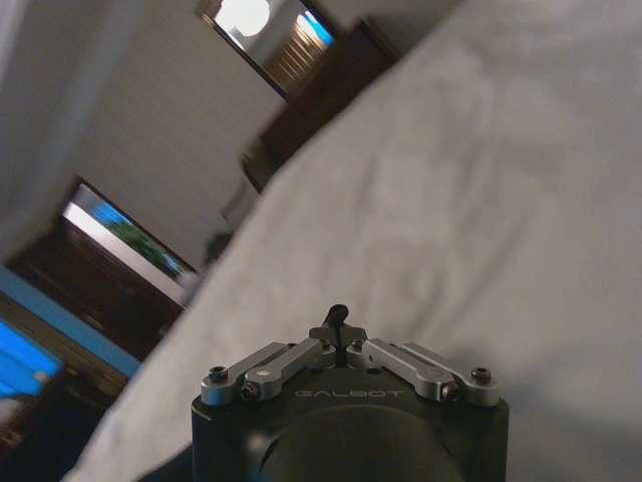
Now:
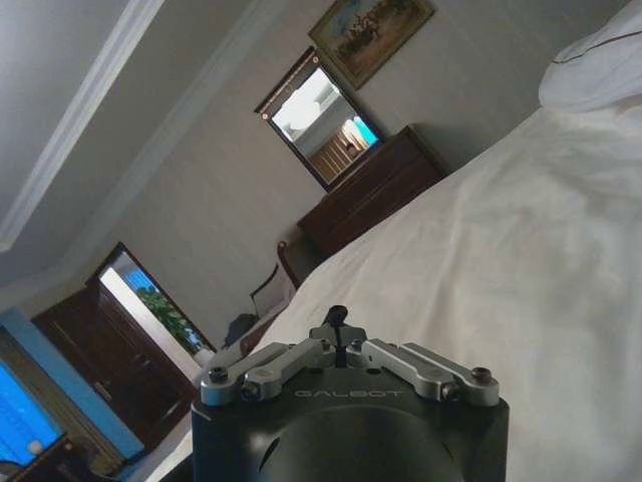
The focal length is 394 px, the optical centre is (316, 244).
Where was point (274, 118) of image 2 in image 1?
[217, 20]
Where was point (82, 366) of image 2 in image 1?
[68, 302]
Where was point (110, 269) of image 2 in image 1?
[74, 205]
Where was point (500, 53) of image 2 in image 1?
out of view
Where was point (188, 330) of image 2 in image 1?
[165, 255]
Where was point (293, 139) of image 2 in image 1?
[244, 45]
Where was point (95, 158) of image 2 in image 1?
[28, 85]
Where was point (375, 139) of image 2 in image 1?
[329, 36]
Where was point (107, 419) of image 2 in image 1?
[104, 346]
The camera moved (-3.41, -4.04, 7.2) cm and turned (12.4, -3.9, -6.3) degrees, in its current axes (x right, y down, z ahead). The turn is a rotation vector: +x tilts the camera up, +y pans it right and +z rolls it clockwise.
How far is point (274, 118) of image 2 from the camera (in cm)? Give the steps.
In image 1: (217, 20)
Lens distortion: small
With the camera's turn undone = (217, 20) rotated by (-12.4, 3.9, 6.3) degrees = (271, 117)
Disparity in x = 271 − 274 = -3 px, too small to triangulate
Depth by eye ≈ 345.8 cm
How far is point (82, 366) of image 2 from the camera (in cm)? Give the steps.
In image 1: (68, 302)
Lens distortion: small
With the camera's turn undone = (68, 302) rotated by (-12.4, 3.9, 6.3) degrees = (84, 362)
Disparity in y = 362 − 366 = -4 px, too small to triangulate
Depth by eye ≈ 437.3 cm
